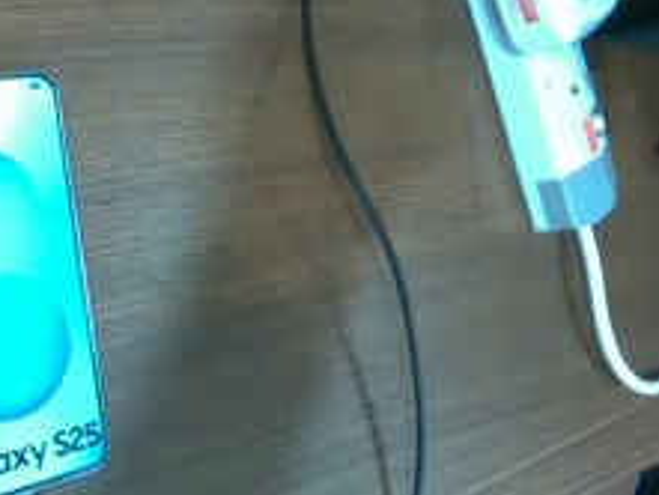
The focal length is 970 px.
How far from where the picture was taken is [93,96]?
361 millimetres

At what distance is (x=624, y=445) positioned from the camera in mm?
601

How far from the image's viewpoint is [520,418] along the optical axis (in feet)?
1.752

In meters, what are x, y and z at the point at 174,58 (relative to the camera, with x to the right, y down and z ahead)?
(-0.064, -0.078, 0.389)

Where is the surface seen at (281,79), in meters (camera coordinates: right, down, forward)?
(-0.022, -0.075, 0.429)

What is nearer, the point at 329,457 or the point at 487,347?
the point at 329,457

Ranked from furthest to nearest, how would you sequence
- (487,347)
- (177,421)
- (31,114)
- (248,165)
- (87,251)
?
(487,347)
(248,165)
(177,421)
(87,251)
(31,114)

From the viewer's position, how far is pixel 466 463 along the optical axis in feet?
1.653

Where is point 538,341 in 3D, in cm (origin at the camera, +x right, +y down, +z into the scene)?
(10.8, 4.9, 54.7)

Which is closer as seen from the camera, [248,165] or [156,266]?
[156,266]

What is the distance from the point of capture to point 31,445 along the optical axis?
0.329m

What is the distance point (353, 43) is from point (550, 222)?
15.6 cm

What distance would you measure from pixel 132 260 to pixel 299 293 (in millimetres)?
87

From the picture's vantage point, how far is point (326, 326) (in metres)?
0.442

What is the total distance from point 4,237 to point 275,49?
0.525 ft

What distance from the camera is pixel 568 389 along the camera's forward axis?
0.564m

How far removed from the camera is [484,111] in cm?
52.7

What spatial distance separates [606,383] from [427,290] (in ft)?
0.523

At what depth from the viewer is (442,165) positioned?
500 mm

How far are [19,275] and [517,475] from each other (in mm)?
304

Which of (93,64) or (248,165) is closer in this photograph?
(93,64)

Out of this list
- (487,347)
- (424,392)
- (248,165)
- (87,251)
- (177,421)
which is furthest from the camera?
(487,347)

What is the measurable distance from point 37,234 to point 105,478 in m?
0.097
